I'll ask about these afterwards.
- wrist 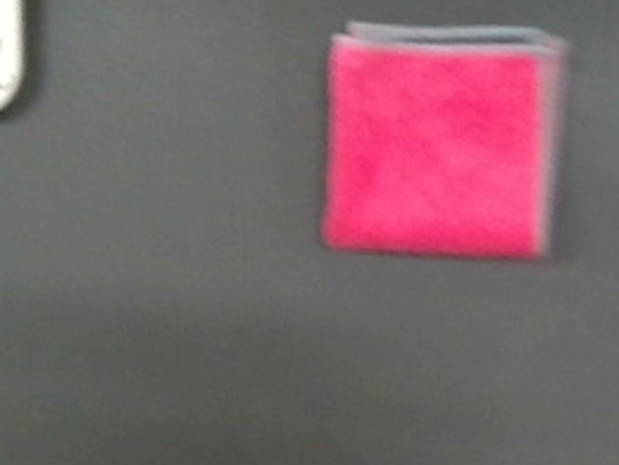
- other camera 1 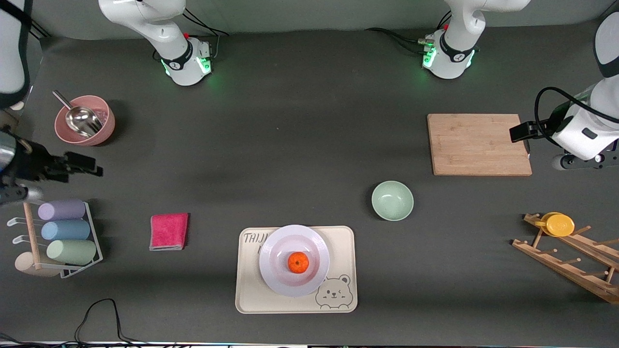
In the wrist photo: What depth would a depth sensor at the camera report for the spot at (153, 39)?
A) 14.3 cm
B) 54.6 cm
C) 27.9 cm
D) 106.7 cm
B
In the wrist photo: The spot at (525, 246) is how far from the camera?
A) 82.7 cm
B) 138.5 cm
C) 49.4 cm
C
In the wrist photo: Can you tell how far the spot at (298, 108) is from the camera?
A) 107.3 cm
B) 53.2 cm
B
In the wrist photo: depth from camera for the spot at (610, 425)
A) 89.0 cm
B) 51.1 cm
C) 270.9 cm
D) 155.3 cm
B
